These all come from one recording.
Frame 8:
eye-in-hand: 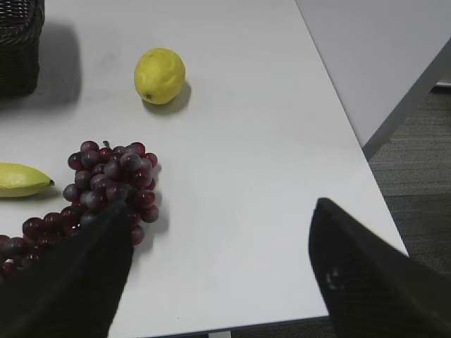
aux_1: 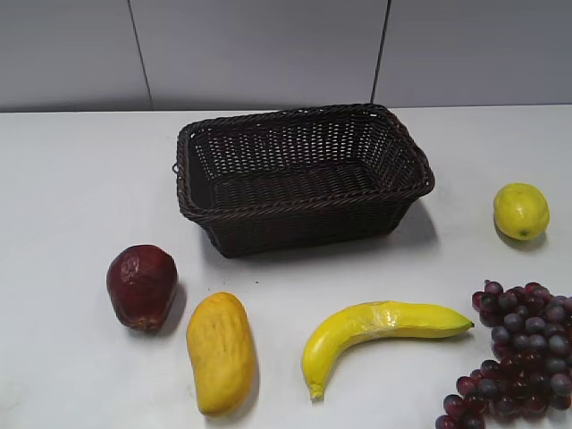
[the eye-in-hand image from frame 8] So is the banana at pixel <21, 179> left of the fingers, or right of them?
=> left
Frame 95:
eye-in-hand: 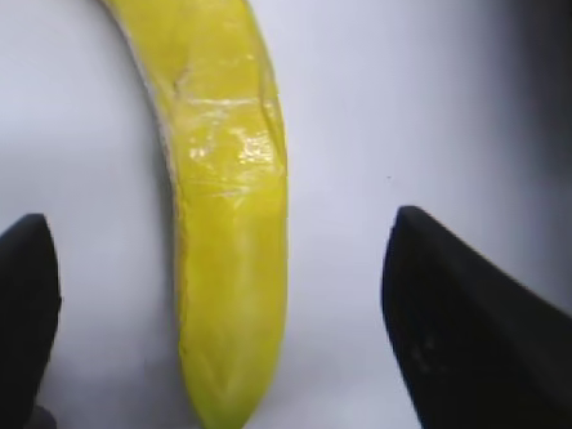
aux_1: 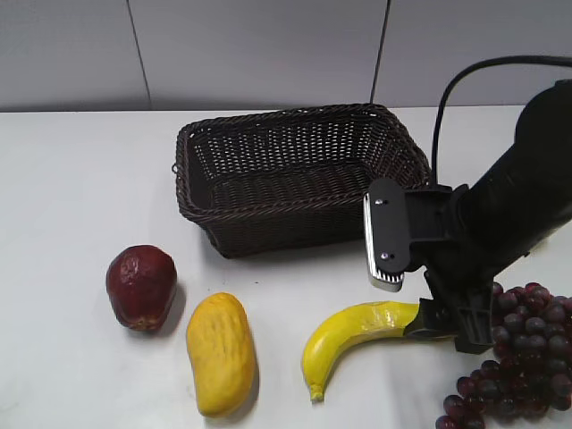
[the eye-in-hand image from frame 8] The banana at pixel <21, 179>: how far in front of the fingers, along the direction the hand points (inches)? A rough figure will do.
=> 8
